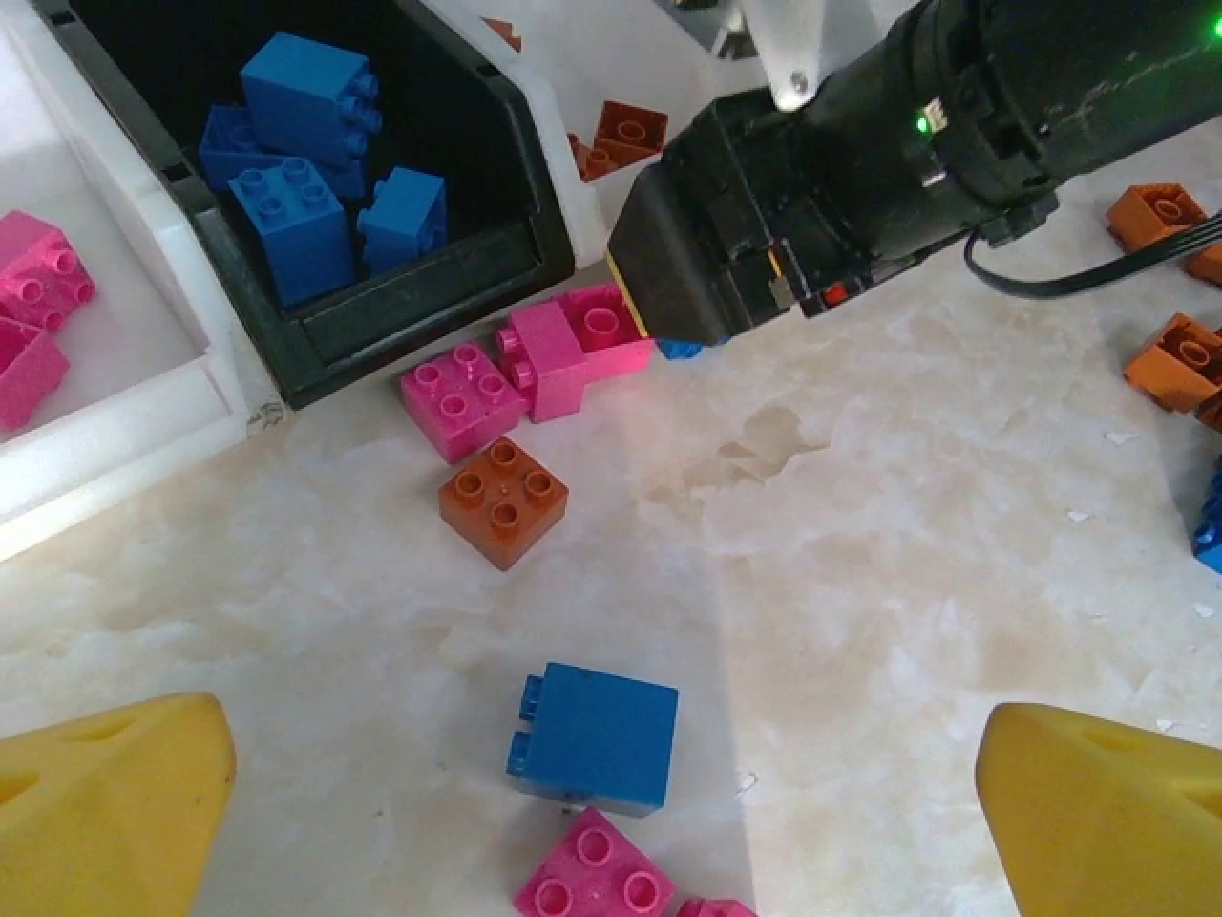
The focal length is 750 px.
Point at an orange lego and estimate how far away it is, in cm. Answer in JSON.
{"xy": [503, 501], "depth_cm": 24.4}
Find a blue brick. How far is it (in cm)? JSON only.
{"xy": [291, 205], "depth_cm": 27.3}
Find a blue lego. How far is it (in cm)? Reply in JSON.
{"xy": [600, 744], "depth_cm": 20.2}
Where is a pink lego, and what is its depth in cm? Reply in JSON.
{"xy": [596, 877], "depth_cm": 19.6}
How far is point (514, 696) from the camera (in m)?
0.237
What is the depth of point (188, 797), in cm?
8.5
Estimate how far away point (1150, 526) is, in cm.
30.2
